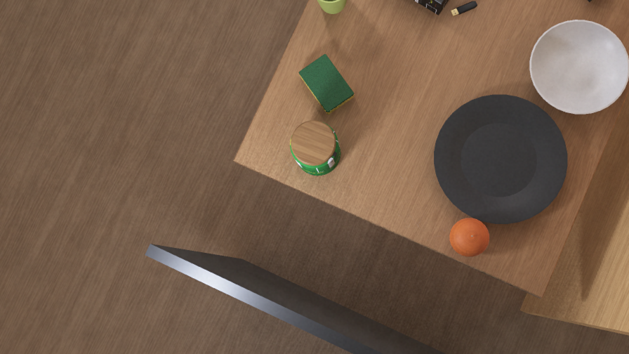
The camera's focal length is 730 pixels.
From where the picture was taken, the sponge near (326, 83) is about 4.6 feet away.
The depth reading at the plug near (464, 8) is 4.7 feet.
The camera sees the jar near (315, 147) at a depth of 4.2 feet.
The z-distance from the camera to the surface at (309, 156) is 4.2 feet.
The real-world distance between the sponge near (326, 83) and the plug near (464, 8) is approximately 1.0 feet.
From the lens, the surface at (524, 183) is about 4.5 feet away.
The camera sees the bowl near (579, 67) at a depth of 4.6 feet.
